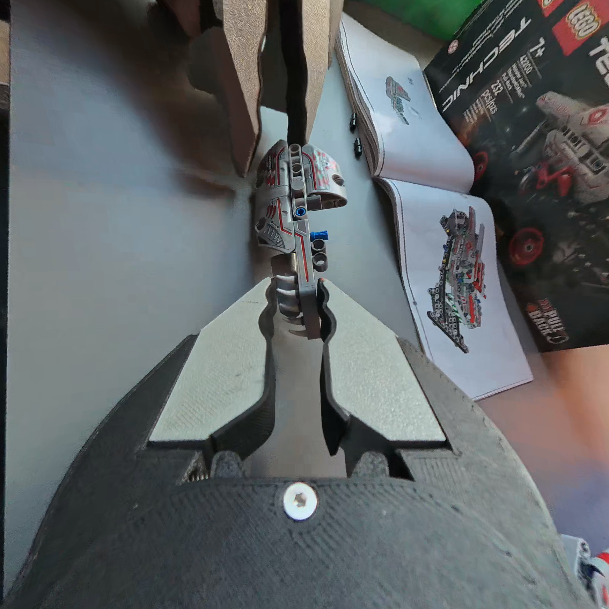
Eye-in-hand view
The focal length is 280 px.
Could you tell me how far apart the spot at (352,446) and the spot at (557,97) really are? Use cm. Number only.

33.1

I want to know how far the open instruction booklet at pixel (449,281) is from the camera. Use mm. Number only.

244

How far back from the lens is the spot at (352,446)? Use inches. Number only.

2.8

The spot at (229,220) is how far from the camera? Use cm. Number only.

16.9

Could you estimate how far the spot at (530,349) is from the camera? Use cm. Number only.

26.9

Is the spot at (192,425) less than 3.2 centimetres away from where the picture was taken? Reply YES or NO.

NO

